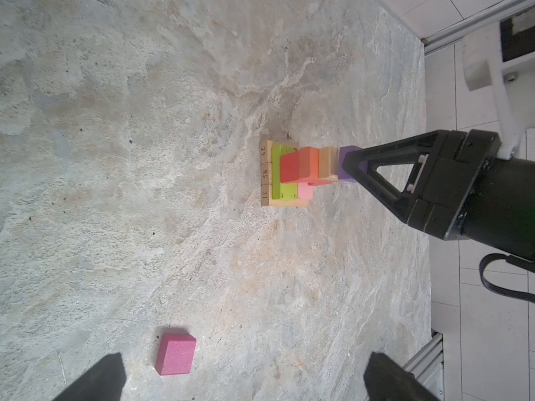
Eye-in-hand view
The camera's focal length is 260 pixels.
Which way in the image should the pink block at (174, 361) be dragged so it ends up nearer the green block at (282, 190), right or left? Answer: right
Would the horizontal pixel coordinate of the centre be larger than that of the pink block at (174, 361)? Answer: yes
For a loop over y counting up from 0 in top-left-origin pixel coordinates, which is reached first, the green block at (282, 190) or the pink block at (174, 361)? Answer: the green block
